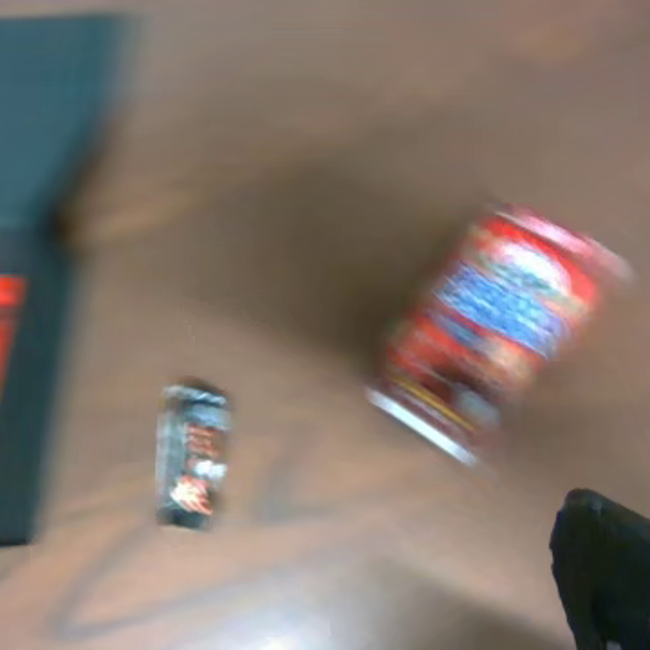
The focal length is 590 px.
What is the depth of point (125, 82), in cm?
45.9
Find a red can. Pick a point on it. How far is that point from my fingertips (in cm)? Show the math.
Where the fingertips would meet: at (264, 537), depth ≈ 9.5 cm
Red can: at (510, 304), depth ≈ 32.1 cm
Ahead = object depth - fingertip depth = 32.1 - 9.5 = 22.6 cm
Right of the fingertips ≈ 13.5 cm
Down from the fingertips ≈ -4.5 cm
Straight-line distance = √(ahead² + right² + down²) = √(22.6² + 13.5² + (-4.5)²) = 26.7 cm
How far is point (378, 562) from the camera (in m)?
0.33
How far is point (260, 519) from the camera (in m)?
0.35
